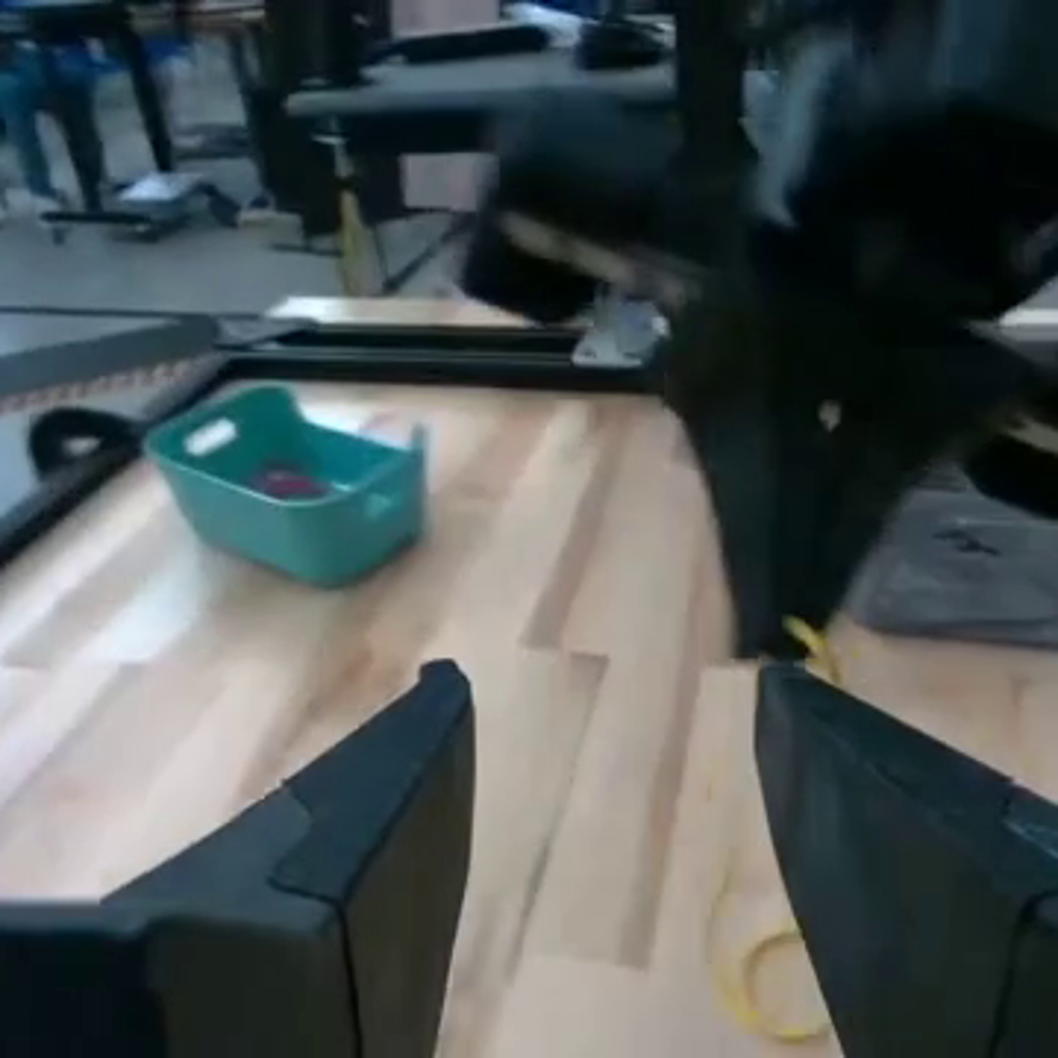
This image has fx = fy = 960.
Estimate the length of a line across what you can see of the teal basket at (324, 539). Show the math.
Real span: about 16.8 cm
Edges: (149, 440), (421, 523)
Apparent span = sqrt((421 - 149)^2 + (523 - 440)^2) = 284 px
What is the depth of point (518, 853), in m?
0.357
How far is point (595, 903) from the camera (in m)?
0.337
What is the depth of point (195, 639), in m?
0.483
